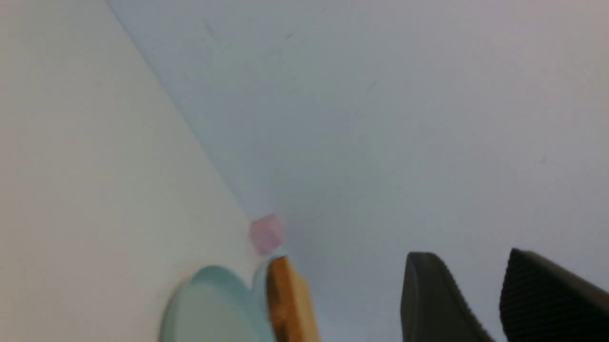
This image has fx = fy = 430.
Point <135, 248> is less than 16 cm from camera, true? No.
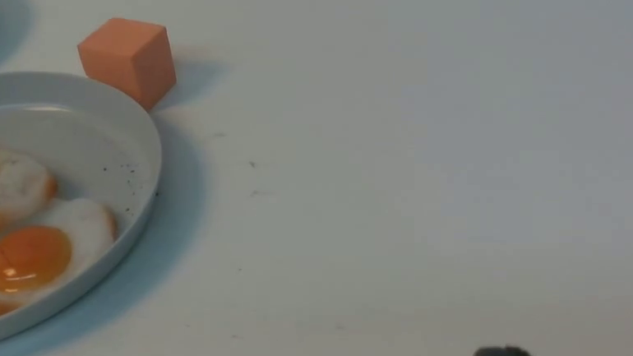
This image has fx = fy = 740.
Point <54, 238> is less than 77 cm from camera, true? Yes.
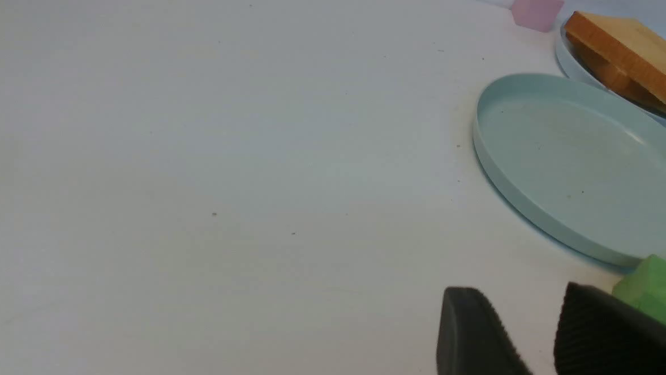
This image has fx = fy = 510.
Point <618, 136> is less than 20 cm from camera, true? No.
